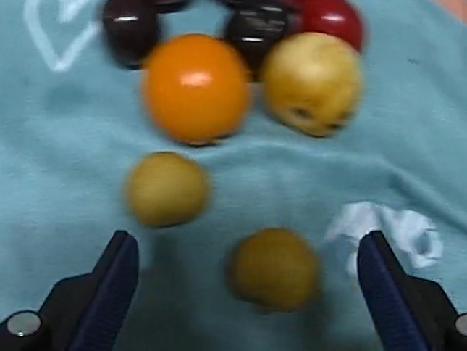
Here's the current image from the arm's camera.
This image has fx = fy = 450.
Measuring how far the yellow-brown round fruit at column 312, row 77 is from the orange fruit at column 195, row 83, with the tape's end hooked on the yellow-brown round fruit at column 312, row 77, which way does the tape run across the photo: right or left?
left
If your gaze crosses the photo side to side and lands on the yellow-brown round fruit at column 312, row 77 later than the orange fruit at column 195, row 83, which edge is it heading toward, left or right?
right
